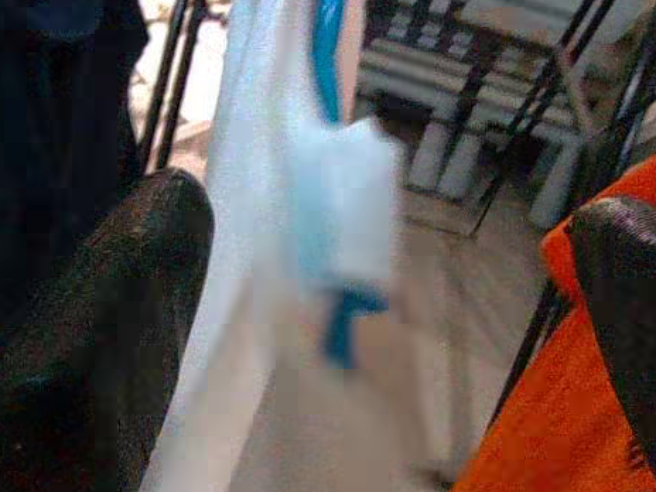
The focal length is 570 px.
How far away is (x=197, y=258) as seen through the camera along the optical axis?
9.0 centimetres

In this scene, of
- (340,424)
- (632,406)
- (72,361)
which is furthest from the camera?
(340,424)

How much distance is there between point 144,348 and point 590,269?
7.1cm

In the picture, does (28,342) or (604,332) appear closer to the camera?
(28,342)

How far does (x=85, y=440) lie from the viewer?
0.06 meters

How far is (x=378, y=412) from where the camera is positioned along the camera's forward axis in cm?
89.5

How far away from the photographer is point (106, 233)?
74 millimetres

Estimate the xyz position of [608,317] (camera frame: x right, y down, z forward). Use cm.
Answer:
(4.4, 1.1, 9.0)

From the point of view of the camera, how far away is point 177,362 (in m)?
0.09

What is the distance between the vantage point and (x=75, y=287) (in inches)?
2.60

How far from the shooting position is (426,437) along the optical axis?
87.8 cm

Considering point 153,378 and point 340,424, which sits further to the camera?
point 340,424

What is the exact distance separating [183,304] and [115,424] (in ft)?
0.07

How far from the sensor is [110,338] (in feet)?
0.21

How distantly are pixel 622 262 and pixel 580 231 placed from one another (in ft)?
0.04

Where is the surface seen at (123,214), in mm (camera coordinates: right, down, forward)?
(-28, -4, 79)

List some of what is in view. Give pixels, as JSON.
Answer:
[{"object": "white shirt", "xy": [303, 183]}]

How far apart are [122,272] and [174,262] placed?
0.01m
